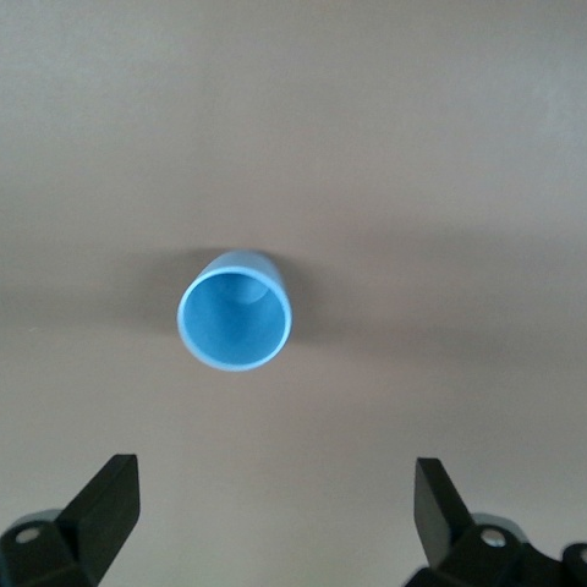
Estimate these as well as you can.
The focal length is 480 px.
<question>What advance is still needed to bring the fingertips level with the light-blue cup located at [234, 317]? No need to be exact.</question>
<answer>~26 cm.</answer>
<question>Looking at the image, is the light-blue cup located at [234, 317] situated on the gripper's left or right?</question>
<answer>Left.</answer>
